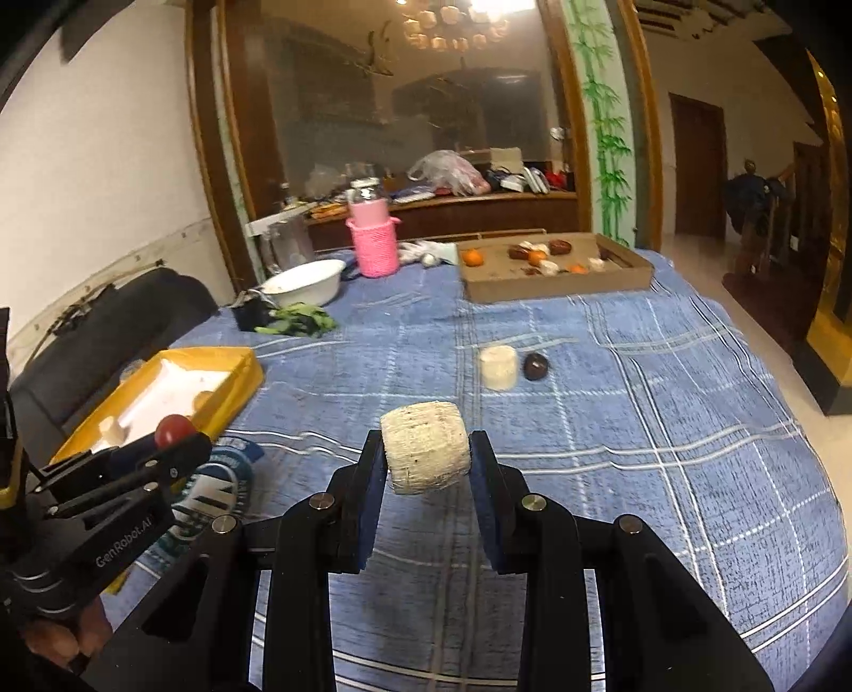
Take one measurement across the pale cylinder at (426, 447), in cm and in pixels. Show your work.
Actual span ≈ 3.3 cm
Endpoints: (418, 402), (435, 490)
Span in pixels = sqrt((435 - 418)^2 + (490 - 402)^2) = 90 px
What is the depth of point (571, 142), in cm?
74.7
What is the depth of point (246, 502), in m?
0.210
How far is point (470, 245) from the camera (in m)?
0.591
